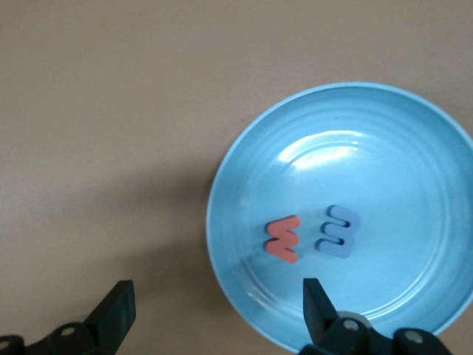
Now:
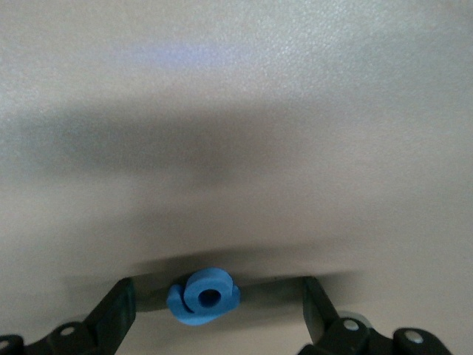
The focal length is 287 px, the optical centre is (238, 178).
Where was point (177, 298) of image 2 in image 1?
out of view
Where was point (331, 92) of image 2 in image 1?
out of view
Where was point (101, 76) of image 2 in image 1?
out of view
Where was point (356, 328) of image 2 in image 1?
on the gripper
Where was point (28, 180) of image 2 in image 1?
out of view
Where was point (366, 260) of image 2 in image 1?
out of view
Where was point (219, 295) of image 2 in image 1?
out of view
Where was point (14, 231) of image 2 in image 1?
out of view
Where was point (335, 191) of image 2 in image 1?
out of view
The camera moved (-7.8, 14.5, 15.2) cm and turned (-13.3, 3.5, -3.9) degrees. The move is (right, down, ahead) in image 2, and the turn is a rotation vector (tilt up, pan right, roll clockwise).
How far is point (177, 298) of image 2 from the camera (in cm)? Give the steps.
In image 1: out of view, so can't triangulate
Depth by eye: about 13.7 cm
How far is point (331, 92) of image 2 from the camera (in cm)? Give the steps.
In image 1: out of view, so can't triangulate
Depth by eye: about 11.4 cm
